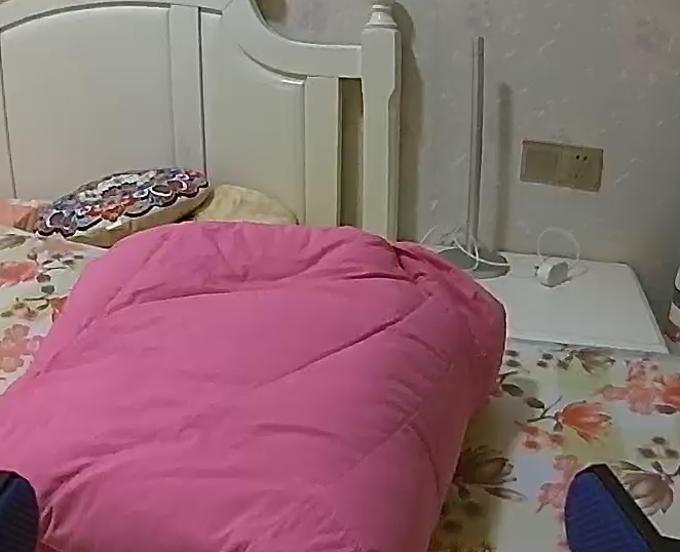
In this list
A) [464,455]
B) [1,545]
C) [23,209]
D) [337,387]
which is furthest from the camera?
[23,209]

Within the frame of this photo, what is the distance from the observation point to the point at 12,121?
5.074ft

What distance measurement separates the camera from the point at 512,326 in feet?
3.348

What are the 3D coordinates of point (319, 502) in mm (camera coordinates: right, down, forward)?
(-8, 95, 255)

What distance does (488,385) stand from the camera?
0.510 meters

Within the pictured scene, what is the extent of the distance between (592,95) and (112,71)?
3.607ft

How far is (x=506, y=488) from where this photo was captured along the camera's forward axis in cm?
44.5

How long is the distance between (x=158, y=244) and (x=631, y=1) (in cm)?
113.0

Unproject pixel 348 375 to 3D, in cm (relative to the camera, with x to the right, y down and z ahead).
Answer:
(0.5, 5.2, 33.2)

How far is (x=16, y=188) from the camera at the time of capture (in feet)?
5.309

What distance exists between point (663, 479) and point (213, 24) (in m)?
1.249

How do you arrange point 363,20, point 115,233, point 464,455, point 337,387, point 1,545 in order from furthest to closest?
point 363,20 → point 115,233 → point 464,455 → point 337,387 → point 1,545

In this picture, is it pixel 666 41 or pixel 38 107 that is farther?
pixel 38 107

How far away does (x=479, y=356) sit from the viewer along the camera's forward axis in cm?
47.4

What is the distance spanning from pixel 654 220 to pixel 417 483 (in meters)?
1.165

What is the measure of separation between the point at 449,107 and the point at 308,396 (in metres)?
1.097

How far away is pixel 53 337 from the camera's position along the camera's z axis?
379mm

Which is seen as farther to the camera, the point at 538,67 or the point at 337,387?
the point at 538,67

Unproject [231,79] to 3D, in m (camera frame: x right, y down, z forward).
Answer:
(-0.236, -0.438, 1.348)

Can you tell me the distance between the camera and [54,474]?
26.0cm

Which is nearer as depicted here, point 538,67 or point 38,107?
point 538,67

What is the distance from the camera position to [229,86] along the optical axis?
1.356 meters

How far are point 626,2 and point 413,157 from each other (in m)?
0.576
